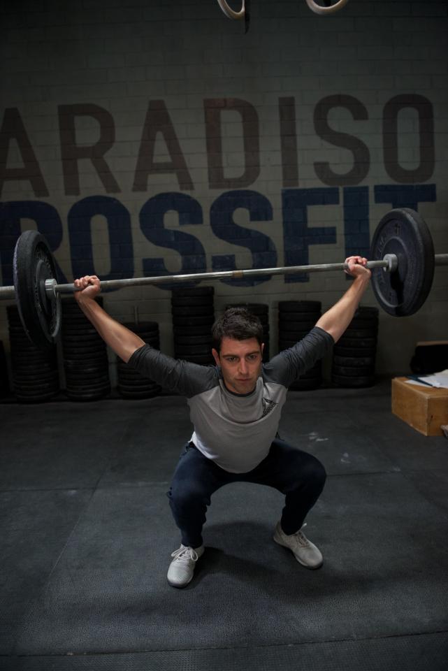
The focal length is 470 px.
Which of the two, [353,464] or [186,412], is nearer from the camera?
[353,464]

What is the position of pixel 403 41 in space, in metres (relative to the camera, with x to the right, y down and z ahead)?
(1.80, -2.95, 4.76)

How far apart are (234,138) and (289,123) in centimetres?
58

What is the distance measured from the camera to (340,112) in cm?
479

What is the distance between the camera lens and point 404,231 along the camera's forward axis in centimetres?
226

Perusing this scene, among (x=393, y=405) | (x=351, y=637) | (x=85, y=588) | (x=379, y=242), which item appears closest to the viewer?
(x=351, y=637)

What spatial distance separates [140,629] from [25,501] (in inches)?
51.0

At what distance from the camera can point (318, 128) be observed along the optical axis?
189 inches

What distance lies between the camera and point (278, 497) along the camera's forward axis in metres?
2.54

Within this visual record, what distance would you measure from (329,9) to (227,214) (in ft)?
8.88

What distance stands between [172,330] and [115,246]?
104cm

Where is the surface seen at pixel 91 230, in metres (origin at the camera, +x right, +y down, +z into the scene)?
(-1.36, -1.07, 4.84)

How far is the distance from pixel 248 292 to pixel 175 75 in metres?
2.27

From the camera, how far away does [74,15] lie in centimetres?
462

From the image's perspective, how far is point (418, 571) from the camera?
1878mm

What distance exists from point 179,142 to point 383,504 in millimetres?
3855

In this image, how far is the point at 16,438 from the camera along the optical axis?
364cm

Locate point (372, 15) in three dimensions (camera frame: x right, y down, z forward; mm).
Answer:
(1484, -3187, 4727)

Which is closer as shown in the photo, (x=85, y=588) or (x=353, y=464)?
(x=85, y=588)

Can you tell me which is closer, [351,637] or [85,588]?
[351,637]

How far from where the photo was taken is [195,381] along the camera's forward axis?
1802mm

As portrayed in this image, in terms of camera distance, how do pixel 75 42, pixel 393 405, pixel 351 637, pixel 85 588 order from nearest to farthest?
pixel 351 637, pixel 85 588, pixel 393 405, pixel 75 42

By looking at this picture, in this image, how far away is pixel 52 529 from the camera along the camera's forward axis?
232cm
